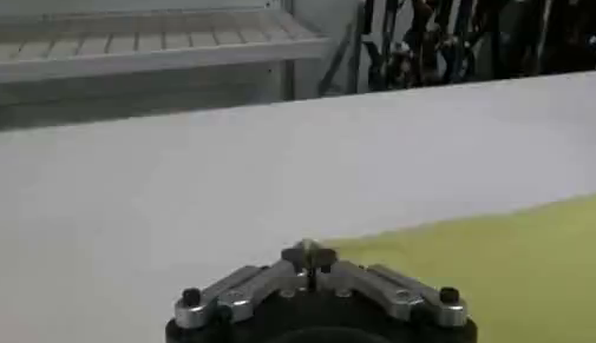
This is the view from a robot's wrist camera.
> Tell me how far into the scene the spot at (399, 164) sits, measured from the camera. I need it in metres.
about 0.332 m
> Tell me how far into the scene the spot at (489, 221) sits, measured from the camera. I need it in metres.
about 0.272 m
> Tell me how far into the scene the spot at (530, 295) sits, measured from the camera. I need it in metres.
about 0.219 m
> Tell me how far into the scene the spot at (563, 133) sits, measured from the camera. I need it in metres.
about 0.391 m
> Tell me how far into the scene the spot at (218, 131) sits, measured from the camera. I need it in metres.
about 0.368 m
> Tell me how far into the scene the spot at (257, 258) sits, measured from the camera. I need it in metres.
about 0.237 m
